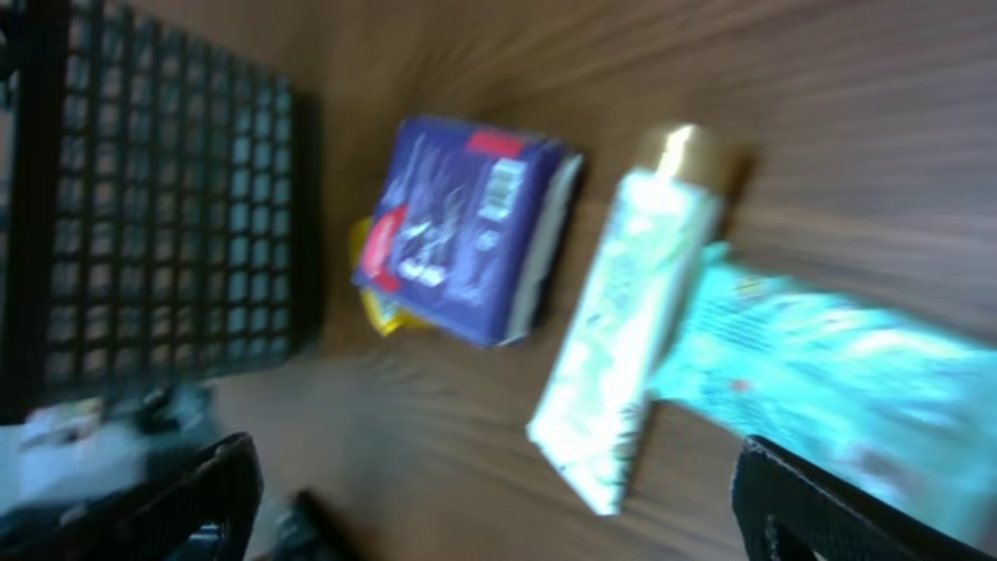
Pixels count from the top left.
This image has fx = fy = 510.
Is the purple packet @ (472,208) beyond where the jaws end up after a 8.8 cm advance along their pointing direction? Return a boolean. true
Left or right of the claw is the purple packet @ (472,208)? left
